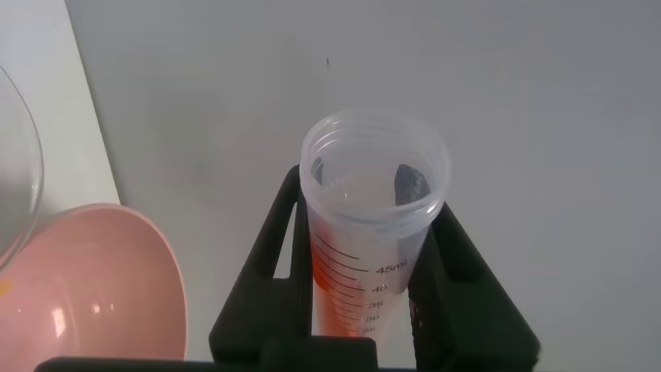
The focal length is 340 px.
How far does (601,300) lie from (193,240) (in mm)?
365

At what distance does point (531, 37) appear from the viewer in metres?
0.247

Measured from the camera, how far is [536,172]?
0.885 feet

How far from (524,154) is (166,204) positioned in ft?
0.977

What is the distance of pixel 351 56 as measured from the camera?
0.254m

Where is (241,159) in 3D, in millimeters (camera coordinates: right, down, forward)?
(-71, -25, 275)

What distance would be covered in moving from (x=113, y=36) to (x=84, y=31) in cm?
2.2

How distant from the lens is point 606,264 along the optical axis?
0.940 ft

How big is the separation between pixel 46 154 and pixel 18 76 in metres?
0.050

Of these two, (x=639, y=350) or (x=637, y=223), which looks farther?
(x=639, y=350)

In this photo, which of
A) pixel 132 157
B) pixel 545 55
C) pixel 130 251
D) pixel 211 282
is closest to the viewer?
pixel 130 251

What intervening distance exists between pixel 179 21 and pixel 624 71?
1.107 ft

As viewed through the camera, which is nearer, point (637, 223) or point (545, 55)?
point (545, 55)

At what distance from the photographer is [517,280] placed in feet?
0.963

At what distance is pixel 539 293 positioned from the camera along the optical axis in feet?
0.972

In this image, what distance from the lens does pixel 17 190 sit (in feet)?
0.656

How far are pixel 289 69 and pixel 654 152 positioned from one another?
0.964 ft

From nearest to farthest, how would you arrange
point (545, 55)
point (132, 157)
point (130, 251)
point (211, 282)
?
point (130, 251) → point (545, 55) → point (132, 157) → point (211, 282)

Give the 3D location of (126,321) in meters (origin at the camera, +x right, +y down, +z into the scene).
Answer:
(-0.134, 0.088, 0.220)

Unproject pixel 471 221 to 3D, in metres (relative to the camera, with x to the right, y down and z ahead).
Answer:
(0.121, 0.027, 0.282)

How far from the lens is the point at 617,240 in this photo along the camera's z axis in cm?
28.1

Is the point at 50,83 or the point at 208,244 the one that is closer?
the point at 50,83

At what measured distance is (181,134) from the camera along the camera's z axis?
271mm
